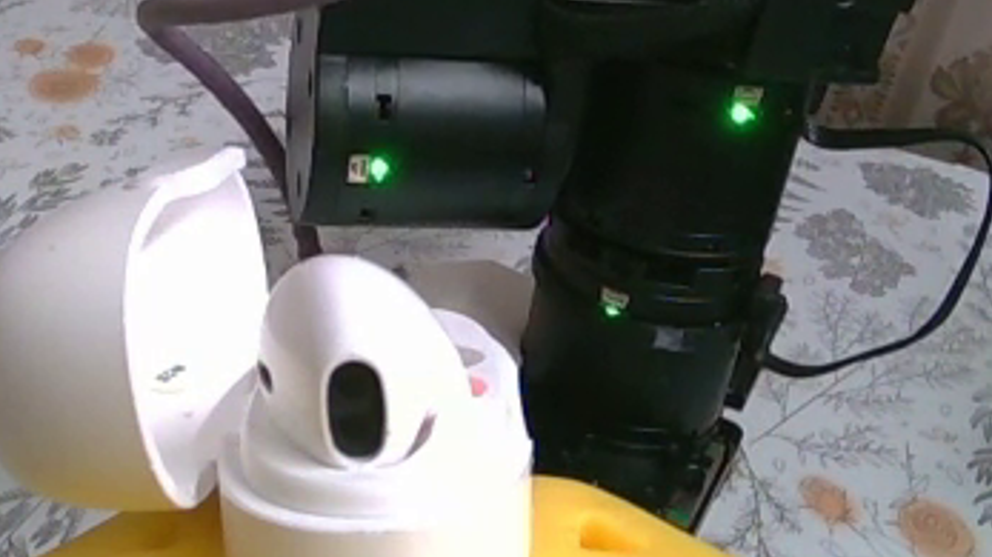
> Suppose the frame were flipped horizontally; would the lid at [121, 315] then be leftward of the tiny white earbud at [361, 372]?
No
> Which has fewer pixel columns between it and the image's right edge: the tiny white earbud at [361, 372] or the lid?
The tiny white earbud
